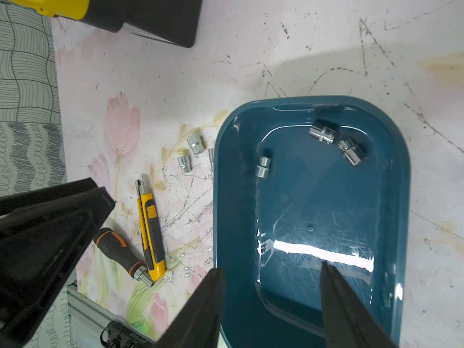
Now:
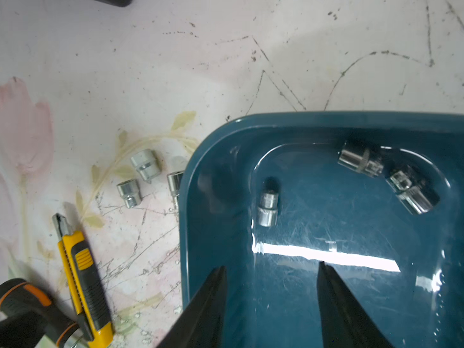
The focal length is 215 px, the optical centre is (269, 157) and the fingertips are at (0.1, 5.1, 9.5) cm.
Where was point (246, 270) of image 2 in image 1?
[253, 213]
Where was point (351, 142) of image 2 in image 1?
[317, 121]
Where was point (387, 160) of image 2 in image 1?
[337, 134]
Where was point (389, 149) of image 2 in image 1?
[341, 127]
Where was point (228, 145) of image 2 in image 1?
[243, 122]
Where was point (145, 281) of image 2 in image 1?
[189, 228]
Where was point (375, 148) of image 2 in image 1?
[332, 127]
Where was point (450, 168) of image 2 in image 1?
[376, 138]
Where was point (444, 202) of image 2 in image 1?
[374, 160]
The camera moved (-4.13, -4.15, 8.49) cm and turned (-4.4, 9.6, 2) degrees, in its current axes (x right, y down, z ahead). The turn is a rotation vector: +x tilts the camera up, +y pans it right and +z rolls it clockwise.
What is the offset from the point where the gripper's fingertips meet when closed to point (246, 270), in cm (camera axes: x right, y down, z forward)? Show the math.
Match in image 1: (253, 213)
Lens distortion: small
With the camera's turn undone = (253, 213) rotated by (4.4, -9.6, -2) degrees = (218, 198)
Shift in y = 198 − 270 = -72 px
Pixels from centre = 198 − 157 = 41 px
Depth = (focal length × move down − pixels from centre × move ahead) / shift = (215 × (-4.15) − 41 × 8.49) / (-72) = (-892.25 − 348.09) / (-72) = -1240.34 / (-72) = 17.2 cm
Right of the camera ≈ -1.8 cm
Down from the camera ≈ 8.5 cm
From the fingertips = (right, down, depth) − fingertips = (-1.8, 8.5, 17.2) − (0.1, 5.1, 9.5) = (-1.9, 3.4, 7.7) cm
If I closed now, would that point be between the fingertips? no
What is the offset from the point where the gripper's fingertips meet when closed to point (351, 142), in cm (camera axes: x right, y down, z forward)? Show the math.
Match in image 1: (317, 121)
Lens distortion: small
With the camera's turn undone = (317, 121) rotated by (4.4, -9.6, -2) degrees = (279, 104)
Shift in x = 279 − 351 = -72 px
Pixels from centre = 279 − 269 = 10 px
Depth = (focal length × move right − pixels from centre × move ahead) / shift = (215 × (-4.13) − 10 × 8.49) / (-72) = (-887.95 − 84.9) / (-72) = -972.85 / (-72) = 13.5 cm
Right of the camera ≈ 5.2 cm
Down from the camera ≈ -0.8 cm
From the fingertips = (right, down, depth) − fingertips = (5.2, -0.8, 13.5) − (0.1, 5.1, 9.5) = (5.1, -5.9, 4.0) cm
If I closed now, would that point be between the fingertips? no
